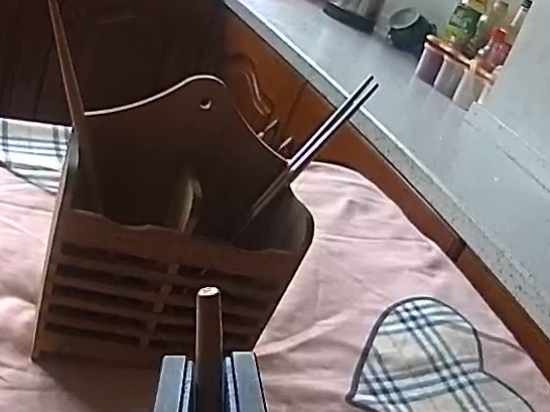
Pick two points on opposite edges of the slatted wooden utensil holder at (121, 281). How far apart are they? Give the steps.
Physical size ≈ 14.8 cm
Opposite edges: (56, 207), (308, 244)
Size in the image = sqrt((308 - 56)^2 + (244 - 207)^2) = 255 px
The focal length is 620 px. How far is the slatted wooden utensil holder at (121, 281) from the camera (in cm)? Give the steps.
Depth = focal length * physical size / size in the image = 620 * 14.8 / 255 = 36.0 cm
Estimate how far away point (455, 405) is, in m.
0.47
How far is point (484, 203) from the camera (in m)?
0.74
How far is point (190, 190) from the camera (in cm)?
34.8
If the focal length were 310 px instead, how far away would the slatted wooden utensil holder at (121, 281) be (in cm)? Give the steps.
Depth = focal length * physical size / size in the image = 310 * 14.8 / 255 = 18.0 cm
